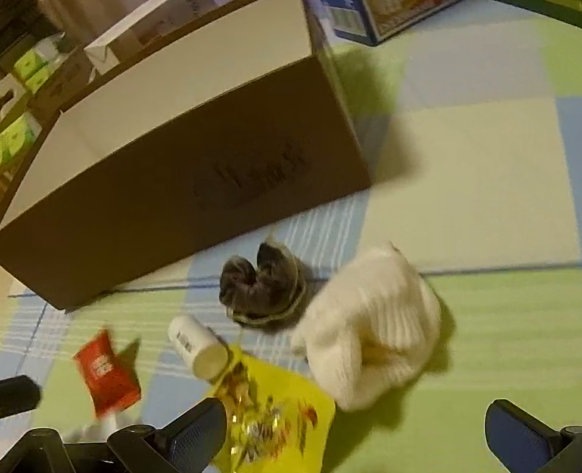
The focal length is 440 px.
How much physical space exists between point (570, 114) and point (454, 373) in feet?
0.765

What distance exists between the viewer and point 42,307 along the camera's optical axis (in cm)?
45.0

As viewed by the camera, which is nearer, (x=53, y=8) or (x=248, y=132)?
(x=248, y=132)

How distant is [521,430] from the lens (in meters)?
0.090

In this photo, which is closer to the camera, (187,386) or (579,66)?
(187,386)

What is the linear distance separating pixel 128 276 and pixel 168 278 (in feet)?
0.149

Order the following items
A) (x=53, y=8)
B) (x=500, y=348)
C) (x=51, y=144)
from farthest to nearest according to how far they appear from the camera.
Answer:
(x=53, y=8)
(x=51, y=144)
(x=500, y=348)

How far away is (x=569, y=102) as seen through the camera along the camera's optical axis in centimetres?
30.4

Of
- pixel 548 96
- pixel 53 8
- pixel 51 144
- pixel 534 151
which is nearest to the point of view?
pixel 534 151

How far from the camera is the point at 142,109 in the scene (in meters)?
0.526

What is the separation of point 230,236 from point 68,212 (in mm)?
135

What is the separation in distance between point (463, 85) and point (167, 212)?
277 millimetres

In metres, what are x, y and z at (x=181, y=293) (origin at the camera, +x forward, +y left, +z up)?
(0.354, 0.090, -0.044)

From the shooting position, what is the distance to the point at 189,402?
279mm

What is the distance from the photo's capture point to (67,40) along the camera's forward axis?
4.290 feet

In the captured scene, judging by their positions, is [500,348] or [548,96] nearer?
[500,348]

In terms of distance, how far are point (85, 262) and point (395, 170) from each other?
273mm

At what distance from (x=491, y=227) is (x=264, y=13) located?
0.343 meters

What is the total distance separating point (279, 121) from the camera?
28.6cm

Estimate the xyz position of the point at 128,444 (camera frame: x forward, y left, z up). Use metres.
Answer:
(0.082, 0.036, -0.042)

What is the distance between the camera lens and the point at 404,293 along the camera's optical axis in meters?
0.213

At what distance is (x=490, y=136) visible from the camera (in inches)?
12.38

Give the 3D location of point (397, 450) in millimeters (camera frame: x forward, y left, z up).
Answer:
(201, -52, -107)
